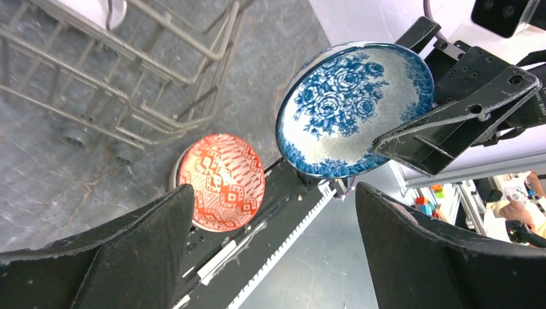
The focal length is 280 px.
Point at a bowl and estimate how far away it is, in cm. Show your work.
Pixel: (360, 90)
Edges: (297, 169), (402, 46)
Span in pixels = sqrt((402 - 297)^2 + (169 - 46)^2) = 162 px
Physical span ≈ 11.8 cm
Depth = focal length * physical span / span in pixels = 280 * 11.8 / 162 = 20.4 cm
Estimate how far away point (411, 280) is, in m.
0.087
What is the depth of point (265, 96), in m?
0.536
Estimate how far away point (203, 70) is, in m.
0.422
